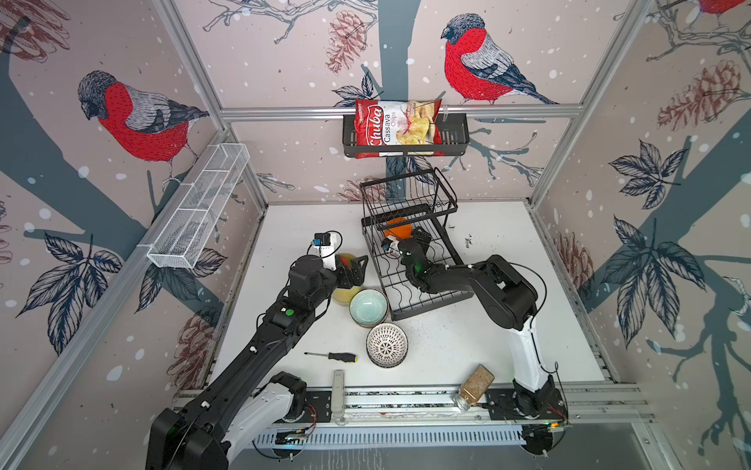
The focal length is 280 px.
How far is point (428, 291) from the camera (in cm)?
78.1
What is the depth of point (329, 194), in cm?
125.1
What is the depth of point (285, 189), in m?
1.226
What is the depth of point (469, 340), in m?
0.864
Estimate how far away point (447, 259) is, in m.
1.027
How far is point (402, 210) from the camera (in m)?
1.162
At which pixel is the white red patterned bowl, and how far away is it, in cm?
(385, 341), 81.7 cm
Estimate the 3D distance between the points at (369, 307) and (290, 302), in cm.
33.0
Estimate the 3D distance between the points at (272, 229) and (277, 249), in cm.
10.9
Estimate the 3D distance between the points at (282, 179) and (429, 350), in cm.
87.1
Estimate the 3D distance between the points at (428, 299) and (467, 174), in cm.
55.8
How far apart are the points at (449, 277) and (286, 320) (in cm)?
37.3
